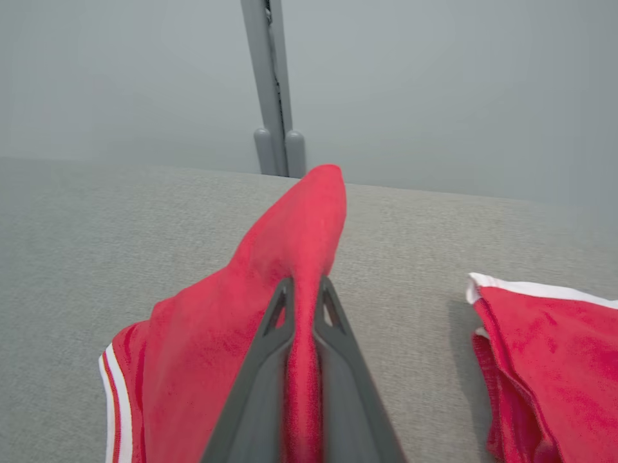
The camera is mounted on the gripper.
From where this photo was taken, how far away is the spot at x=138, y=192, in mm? 390
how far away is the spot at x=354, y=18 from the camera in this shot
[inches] 20.8
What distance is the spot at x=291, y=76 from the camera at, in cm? 61.9
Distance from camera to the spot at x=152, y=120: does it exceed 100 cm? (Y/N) N
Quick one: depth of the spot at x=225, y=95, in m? 0.671
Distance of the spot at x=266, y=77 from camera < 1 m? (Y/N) Y
